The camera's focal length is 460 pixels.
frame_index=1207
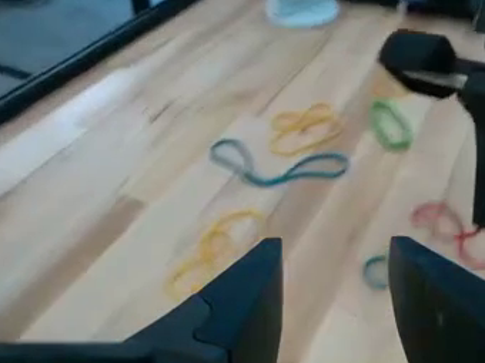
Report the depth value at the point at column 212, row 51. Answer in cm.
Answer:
around 60.2 centimeters
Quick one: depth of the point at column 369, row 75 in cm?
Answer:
around 52.0 centimeters
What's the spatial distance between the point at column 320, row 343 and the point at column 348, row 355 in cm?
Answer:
around 1.9 centimeters
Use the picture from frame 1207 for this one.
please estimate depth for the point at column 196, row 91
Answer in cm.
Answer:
around 53.3 centimeters
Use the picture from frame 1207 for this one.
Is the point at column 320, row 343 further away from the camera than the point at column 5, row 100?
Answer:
no
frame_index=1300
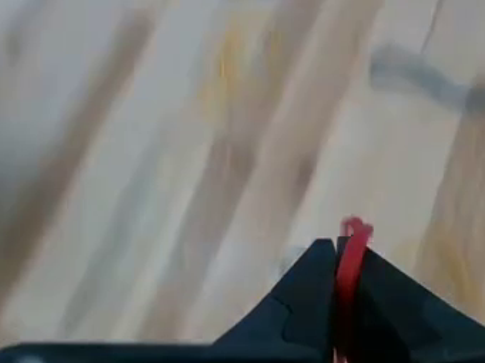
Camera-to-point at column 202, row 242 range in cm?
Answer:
around 33.8 centimeters
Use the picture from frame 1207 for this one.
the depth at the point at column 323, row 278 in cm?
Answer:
around 32.5 centimeters
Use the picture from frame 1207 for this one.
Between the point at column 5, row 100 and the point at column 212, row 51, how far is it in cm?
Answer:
around 24.2 centimeters
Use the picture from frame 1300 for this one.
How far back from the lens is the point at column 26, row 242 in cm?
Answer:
around 36.5 centimeters
